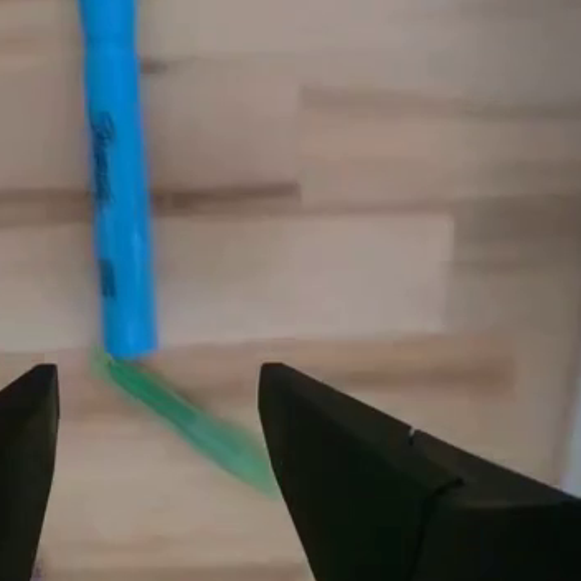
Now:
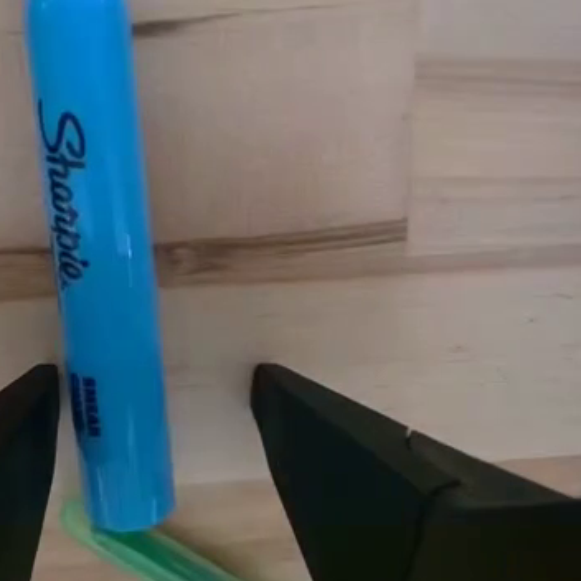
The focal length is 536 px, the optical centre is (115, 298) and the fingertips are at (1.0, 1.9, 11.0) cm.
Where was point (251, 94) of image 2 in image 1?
[206, 106]
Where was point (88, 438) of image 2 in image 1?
[109, 298]
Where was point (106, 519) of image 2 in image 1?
[117, 346]
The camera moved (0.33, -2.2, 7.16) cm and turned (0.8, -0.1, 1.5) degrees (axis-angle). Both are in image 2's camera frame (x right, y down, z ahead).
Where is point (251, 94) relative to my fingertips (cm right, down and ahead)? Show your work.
Match in image 1: (206, 106)
Lens distortion: small
With the camera's turn undone = (206, 106) rotated by (-0.8, 0.1, -1.5) degrees = (202, 112)
Parallax in x = 202 − 251 = -49 px
Pixels from centre = 202 − 115 = 87 px
Depth = (focal length × move right − pixels from centre × move ahead) ÷ parallax = (536 × 0.33 − 87 × 7.16) ÷ (-49) = (176.88 − 622.92) ÷ (-49) = -446.04 ÷ (-49) = 9.1 cm
Right of the camera = (x − centre x) × depth ÷ focal length = (251 − 115) × 9.1 ÷ 536 = 2.3 cm
Down from the camera = (y − centre y) × depth ÷ focal length = (94 − 298) × 9.1 ÷ 536 = -3.5 cm
Offset = (right, down, depth) − fingertips = (2.3, -3.5, 9.1) − (1.0, 1.9, 11.0) = (1.3, -5.4, -1.9) cm
If I closed now, would that point be between the fingertips? no
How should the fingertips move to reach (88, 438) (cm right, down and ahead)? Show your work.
Match in image 1: (109, 298)
Lens distortion: small
With the camera's turn undone = (109, 298) rotated by (-0.8, 0.1, -1.5) degrees = (110, 306)
Parallax in y = 306 − 438 = -132 px
Pixels from centre = 306 − 298 = 8 px
Depth = (focal length × move down − pixels from centre × move ahead) ÷ parallax = (536 × (-2.2) − 8 × 7.16) ÷ (-132) = (-1179.2 − 57.28) ÷ (-132) = -1236.48 ÷ (-132) = 9.4 cm
Right of the camera = (x − centre x) × depth ÷ focal length = (88 − 115) × 9.4 ÷ 536 = -0.5 cm
Down from the camera = (y − centre y) × depth ÷ focal length = (438 − 298) × 9.4 ÷ 536 = 2.5 cm
Offset = (right, down, depth) − fingertips = (-0.5, 2.5, 9.4) − (1.0, 1.9, 11.0) = (-1.5, 0.6, -1.6) cm
If I closed now, would that point be between the fingertips? yes
